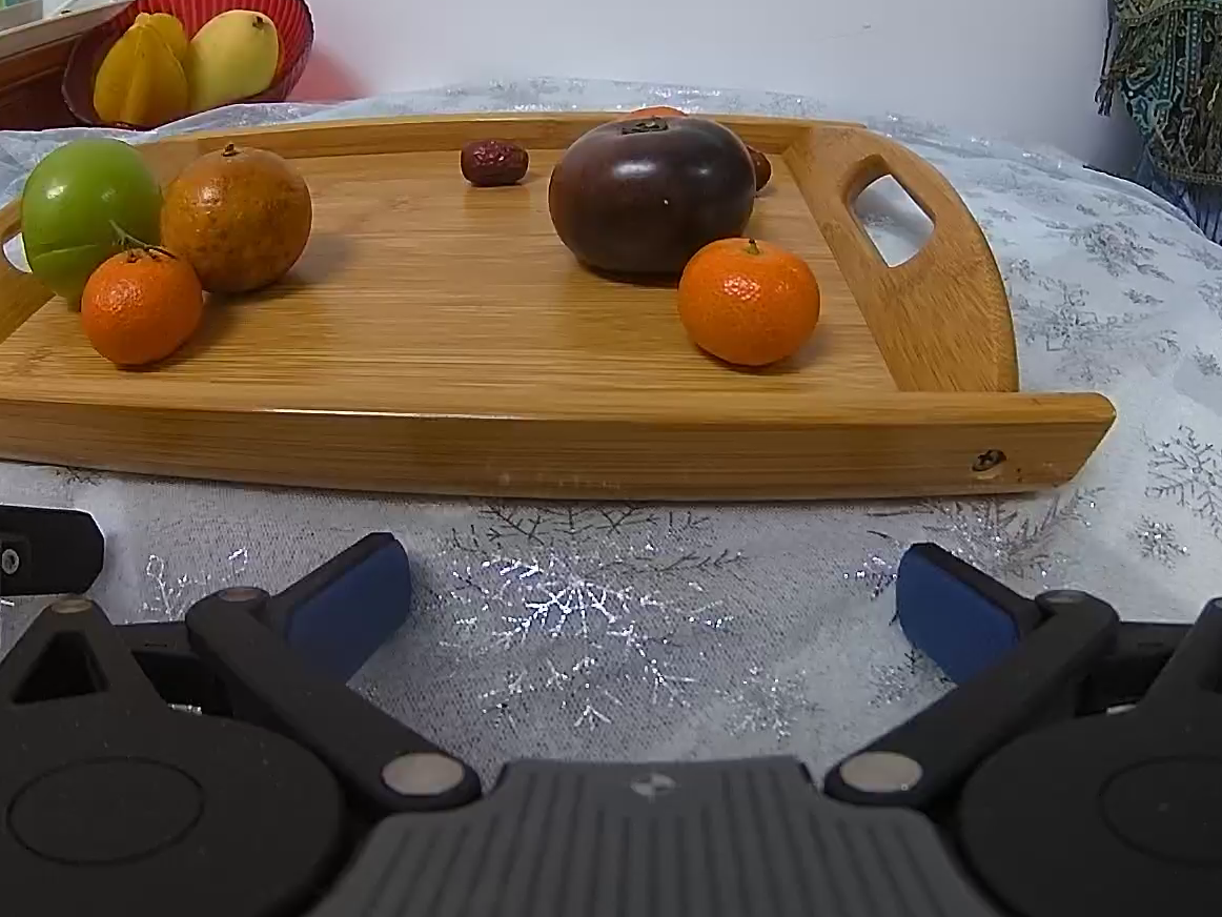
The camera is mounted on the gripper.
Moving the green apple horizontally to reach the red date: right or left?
right
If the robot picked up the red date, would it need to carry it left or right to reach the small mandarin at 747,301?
right
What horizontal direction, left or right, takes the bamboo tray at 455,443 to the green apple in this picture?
left
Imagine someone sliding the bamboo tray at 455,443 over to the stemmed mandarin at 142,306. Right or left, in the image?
left
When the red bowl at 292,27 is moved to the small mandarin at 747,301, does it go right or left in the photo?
right
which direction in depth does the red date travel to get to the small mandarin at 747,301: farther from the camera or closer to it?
closer
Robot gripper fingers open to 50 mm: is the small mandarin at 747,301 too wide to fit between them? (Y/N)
N
